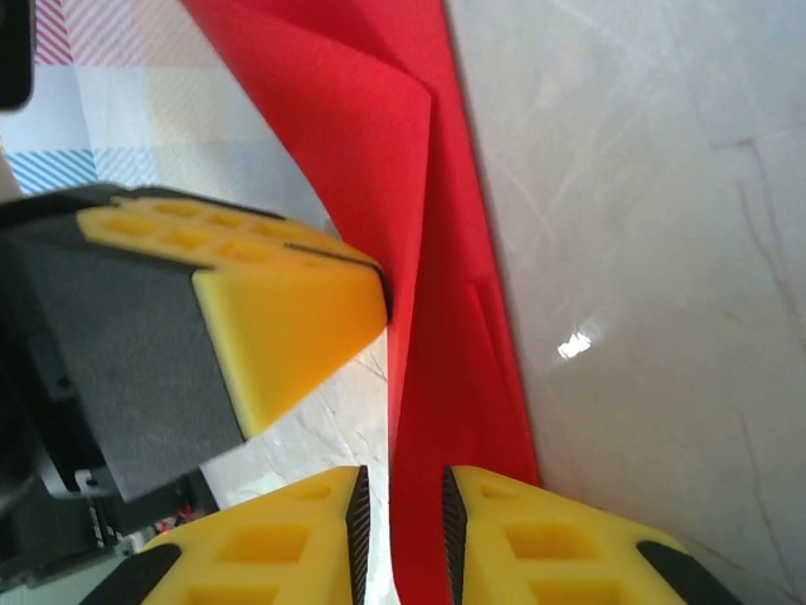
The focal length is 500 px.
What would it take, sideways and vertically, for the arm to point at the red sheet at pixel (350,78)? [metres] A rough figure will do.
Left: 0.01 meters, then up: 0.07 meters.

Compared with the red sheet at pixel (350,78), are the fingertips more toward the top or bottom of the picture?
Bottom.

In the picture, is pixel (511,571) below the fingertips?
Yes.

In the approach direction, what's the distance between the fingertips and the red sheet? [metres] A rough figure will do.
About 0.04 meters.

